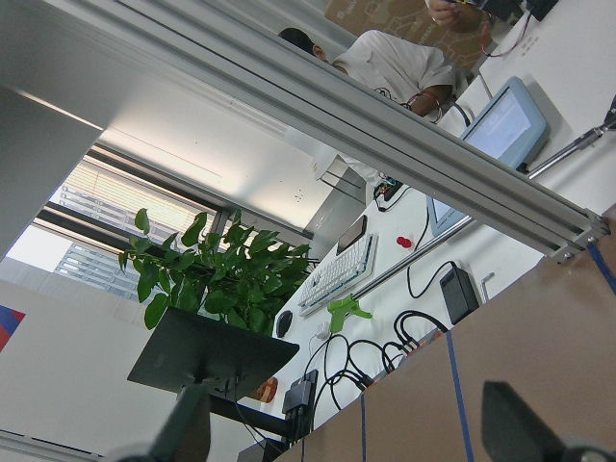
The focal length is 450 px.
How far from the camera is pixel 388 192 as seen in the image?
4.109 ft

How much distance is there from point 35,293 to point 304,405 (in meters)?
2.05

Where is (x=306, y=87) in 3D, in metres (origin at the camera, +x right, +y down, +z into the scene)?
(-0.003, -0.130, 0.405)

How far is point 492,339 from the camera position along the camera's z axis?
0.59m

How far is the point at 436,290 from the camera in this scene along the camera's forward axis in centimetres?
87.6

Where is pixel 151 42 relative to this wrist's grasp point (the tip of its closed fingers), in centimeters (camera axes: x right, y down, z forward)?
(-14.8, -22.0, 22.4)

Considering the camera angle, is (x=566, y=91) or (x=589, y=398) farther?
(x=566, y=91)

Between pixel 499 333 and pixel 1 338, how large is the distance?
2518 mm

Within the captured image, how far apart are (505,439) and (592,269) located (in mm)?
446

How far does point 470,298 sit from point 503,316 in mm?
161

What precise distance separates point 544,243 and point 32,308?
267.7 centimetres

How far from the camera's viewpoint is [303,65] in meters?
0.40

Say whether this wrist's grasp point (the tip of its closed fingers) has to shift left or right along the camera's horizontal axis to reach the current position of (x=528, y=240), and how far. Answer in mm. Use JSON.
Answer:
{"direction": "right", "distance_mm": 236}

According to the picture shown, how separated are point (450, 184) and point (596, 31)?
1.780 feet

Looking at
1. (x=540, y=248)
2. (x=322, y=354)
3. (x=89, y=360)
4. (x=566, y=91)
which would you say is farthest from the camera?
(x=89, y=360)

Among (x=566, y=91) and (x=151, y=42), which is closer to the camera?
(x=151, y=42)

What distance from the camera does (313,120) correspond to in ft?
1.41

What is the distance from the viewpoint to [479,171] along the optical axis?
0.45 meters

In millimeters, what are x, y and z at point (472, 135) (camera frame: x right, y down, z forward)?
(339, -200, 936)

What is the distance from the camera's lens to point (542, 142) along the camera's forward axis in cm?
75.2

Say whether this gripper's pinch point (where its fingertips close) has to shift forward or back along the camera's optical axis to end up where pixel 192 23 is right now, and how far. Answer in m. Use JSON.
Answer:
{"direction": "forward", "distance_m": 0.215}

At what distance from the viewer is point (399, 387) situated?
2.407ft

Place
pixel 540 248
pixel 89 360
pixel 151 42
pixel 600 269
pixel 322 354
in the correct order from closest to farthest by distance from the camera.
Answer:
pixel 151 42
pixel 600 269
pixel 540 248
pixel 322 354
pixel 89 360

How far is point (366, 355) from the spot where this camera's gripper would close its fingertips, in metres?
0.89

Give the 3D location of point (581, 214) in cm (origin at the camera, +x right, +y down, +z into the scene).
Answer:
(30.2, -1.9, 49.6)

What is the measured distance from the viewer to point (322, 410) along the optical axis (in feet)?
3.56

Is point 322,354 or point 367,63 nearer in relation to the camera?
point 322,354
